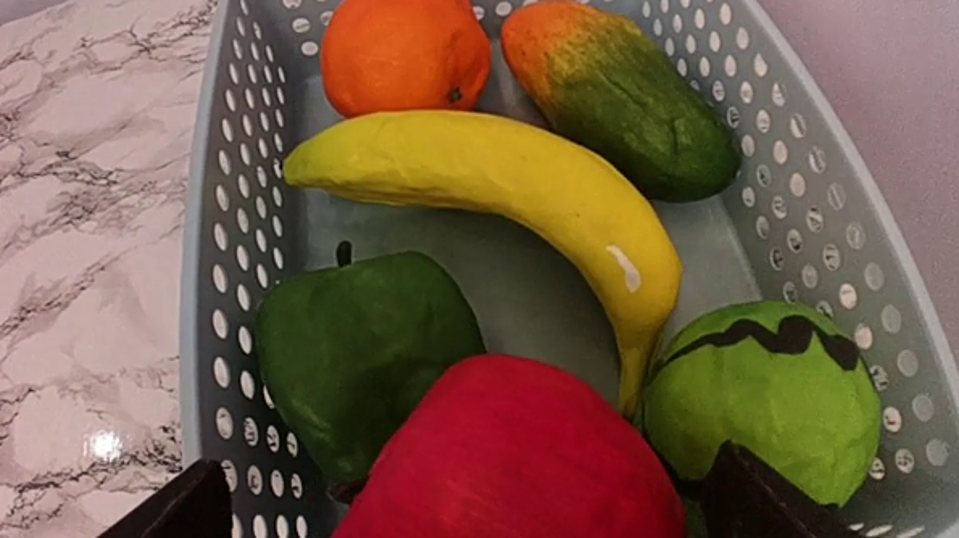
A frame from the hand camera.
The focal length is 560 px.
Question: For the banana seen at (469, 161), give the up-or-down offset from the gripper's boresight in the wrist image. (in inches) Number only. Use signs: + is up.
Answer: 1.0

Question: What's the fingertip-to-target distance if the target is the light blue slotted basket seen at (803, 231) in inches? Number only.
Answer: 6.1

Question: The orange seen at (405, 45) — how far ahead of the fingertips along the approach axis in inches? Number only.
Answer: 6.0

Question: What is the depth gap between the gripper fingertips and the banana seen at (469, 161), along the approach direction only in inches? Number only.
Answer: 4.1

Question: How far across, left or right, is the orange seen at (405, 45) from the jaws in inches? Number only. Positive means right.
Answer: -0.8

Question: how far left or right do the fingers have to go to be in line with the banana seen at (469, 161)
(in inches) Number only. Positive means right.
Answer: 0.1

Question: Check the wrist cam and decide if the hand goes up or down to aim at the orange seen at (405, 45).
Answer: up

